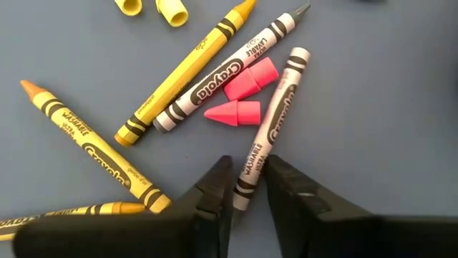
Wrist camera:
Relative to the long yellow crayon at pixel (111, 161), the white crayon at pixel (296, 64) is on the right in the image.
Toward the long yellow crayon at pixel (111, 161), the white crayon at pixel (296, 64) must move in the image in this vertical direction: down.
